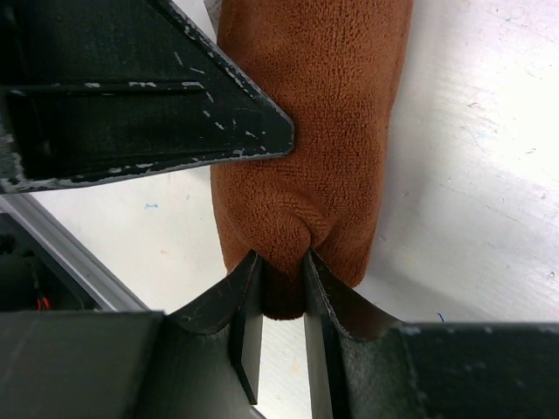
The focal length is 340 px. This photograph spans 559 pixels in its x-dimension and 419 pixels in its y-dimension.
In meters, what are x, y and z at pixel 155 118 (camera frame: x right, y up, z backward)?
(-0.038, 0.028, -0.098)

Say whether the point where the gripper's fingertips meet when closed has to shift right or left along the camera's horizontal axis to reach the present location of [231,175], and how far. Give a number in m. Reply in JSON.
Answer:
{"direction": "left", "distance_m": 0.020}

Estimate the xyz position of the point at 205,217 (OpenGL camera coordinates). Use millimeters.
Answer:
(-56, -2, -237)

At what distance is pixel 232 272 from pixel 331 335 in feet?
0.165

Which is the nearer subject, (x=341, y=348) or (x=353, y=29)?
(x=341, y=348)

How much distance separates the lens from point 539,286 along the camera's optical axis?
5.52 inches

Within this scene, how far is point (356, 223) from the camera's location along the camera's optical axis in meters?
0.142

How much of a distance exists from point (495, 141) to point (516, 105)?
16mm

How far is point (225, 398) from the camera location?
0.224ft

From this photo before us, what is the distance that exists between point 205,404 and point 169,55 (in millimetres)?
88

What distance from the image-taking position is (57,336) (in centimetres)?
3.2

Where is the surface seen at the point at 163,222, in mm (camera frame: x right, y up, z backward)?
(-93, -5, -261)

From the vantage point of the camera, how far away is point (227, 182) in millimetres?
135

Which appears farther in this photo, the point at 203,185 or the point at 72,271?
the point at 72,271

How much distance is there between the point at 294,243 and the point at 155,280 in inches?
7.29

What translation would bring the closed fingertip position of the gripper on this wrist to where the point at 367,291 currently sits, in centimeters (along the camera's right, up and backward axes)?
(4.4, -2.3, -3.1)

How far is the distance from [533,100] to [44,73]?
16.6cm

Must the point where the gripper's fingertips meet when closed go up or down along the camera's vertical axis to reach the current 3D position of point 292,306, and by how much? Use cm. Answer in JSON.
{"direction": "down", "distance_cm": 1.9}

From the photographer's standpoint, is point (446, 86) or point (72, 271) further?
point (72, 271)

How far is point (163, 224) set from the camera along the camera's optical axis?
0.262 m

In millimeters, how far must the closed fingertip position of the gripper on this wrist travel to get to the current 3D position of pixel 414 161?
76

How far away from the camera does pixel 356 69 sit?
0.122m

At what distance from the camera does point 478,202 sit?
0.149 m

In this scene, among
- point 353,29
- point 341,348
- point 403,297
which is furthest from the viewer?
point 403,297

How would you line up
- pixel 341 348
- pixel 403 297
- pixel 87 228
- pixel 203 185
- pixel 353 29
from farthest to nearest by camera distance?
pixel 87 228 > pixel 203 185 > pixel 403 297 > pixel 353 29 > pixel 341 348

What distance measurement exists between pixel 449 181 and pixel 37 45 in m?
0.154

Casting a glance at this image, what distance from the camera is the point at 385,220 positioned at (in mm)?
171
